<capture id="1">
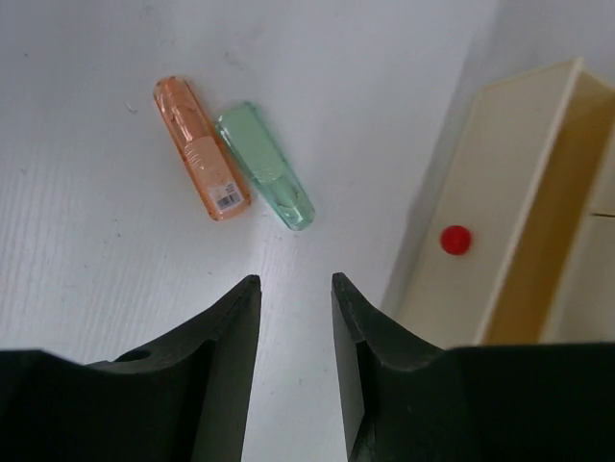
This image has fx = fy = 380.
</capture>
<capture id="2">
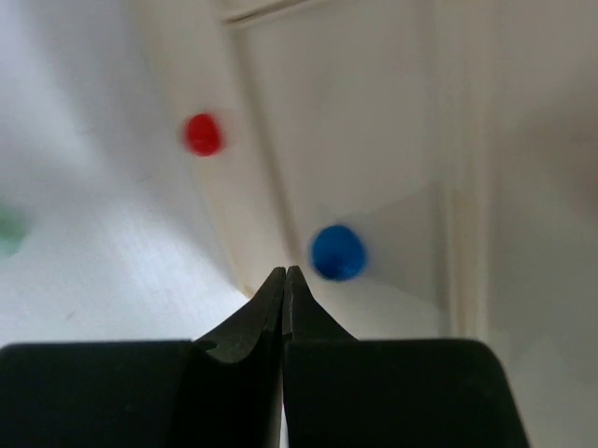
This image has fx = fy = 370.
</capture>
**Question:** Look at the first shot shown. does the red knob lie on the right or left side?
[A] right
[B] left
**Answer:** [A]

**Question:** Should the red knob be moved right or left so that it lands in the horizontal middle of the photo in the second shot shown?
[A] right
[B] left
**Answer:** [A]

